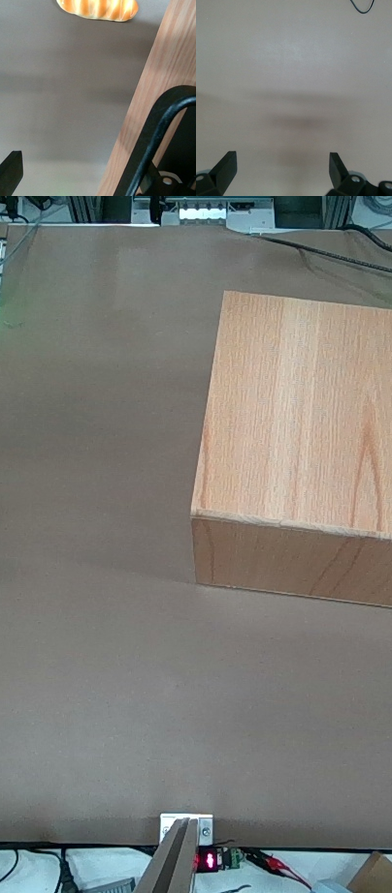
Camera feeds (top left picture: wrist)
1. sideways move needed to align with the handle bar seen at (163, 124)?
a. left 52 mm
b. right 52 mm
b. right 52 mm
